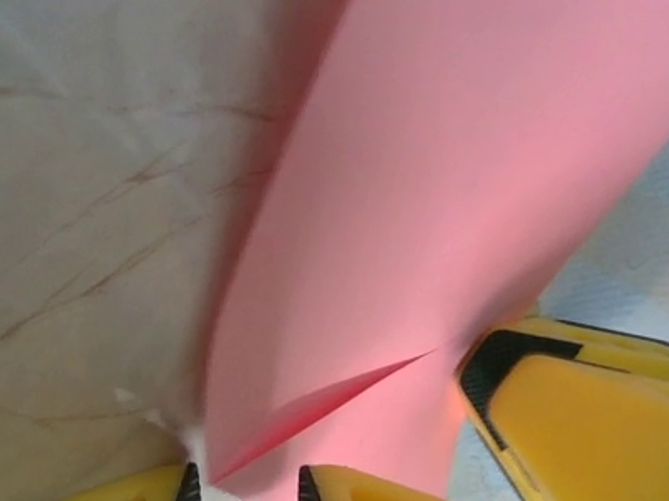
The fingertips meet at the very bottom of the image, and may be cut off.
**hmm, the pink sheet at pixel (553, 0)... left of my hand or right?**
right

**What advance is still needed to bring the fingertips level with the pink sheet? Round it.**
2 centimeters

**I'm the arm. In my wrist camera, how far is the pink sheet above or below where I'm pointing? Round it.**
6 centimeters up

